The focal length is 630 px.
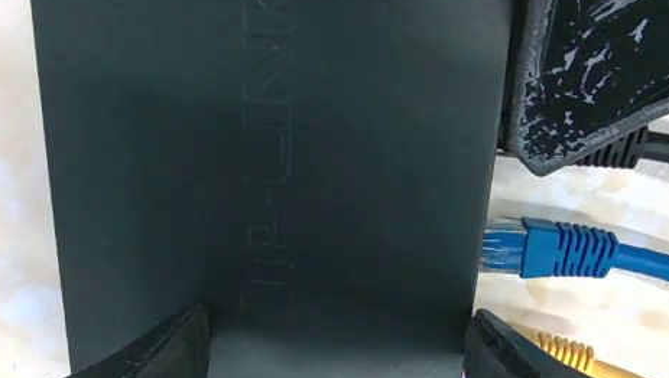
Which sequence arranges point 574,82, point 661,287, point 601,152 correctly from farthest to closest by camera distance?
point 661,287 → point 601,152 → point 574,82

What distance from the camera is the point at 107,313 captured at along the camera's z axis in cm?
15.0

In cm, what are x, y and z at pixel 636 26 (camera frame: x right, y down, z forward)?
(5.2, -2.8, 11.1)

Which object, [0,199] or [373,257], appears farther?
[0,199]

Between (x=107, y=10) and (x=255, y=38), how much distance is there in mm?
31

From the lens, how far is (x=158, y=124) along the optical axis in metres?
0.137

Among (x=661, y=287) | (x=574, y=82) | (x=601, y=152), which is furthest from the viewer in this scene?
(x=661, y=287)

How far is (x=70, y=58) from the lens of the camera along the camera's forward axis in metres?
0.135

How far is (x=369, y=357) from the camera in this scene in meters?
0.146

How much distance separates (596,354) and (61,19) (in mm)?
159

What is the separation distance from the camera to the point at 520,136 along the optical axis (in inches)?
5.27

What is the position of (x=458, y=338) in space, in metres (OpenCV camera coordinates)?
(0.029, 0.035, 0.143)

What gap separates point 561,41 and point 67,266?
0.390ft

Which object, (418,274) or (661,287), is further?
(661,287)

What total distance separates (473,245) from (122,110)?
8.2 cm

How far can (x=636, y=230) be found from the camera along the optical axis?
0.162m

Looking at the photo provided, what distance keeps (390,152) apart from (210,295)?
0.054 metres

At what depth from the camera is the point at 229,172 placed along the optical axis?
139 millimetres

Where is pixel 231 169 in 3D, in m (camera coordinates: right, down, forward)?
(-0.023, -0.004, 0.138)

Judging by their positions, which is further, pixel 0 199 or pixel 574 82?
pixel 0 199

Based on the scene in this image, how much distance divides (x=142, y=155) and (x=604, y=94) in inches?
3.79

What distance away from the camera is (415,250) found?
0.139m

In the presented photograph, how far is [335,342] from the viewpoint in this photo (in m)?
0.146
